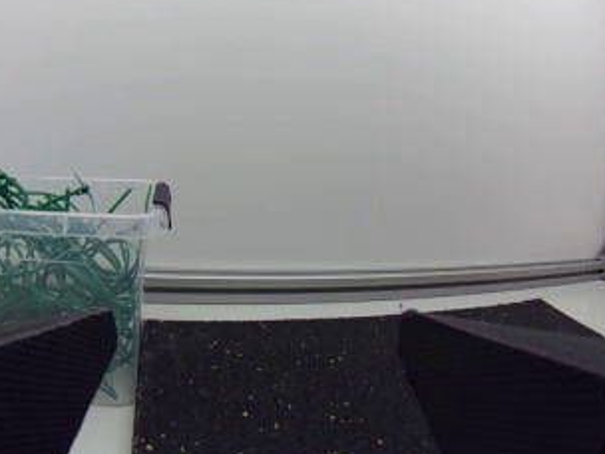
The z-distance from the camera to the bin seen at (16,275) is 29.2 cm.
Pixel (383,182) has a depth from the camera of 68.3 cm.
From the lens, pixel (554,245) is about 83.2 cm away.
